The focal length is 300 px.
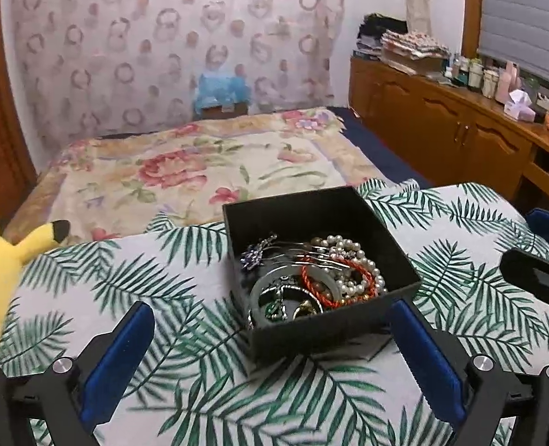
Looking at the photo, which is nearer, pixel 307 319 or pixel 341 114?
pixel 307 319

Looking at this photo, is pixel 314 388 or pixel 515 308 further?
pixel 515 308

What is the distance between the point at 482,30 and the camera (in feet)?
3.914

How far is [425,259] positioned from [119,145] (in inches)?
51.30

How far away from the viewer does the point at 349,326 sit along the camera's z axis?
0.199 meters

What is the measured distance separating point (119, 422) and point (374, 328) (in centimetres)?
21.3

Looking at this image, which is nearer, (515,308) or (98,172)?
(515,308)

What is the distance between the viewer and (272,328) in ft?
0.556

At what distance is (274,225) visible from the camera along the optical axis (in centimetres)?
28.0

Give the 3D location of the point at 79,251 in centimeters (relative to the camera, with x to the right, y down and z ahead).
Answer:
(-22.7, 3.4, 28.9)

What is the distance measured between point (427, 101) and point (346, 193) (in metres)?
1.461

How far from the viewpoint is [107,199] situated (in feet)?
2.845

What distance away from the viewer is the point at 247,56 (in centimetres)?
177.6

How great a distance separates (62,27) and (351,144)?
1939mm

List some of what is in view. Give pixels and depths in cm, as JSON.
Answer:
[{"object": "jewelry box", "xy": [321, 327], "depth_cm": 18.8}]

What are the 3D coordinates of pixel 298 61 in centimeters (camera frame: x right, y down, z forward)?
(17.0, -113.1, 184.7)

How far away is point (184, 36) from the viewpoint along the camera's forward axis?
5.166ft

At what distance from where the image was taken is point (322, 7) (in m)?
1.624
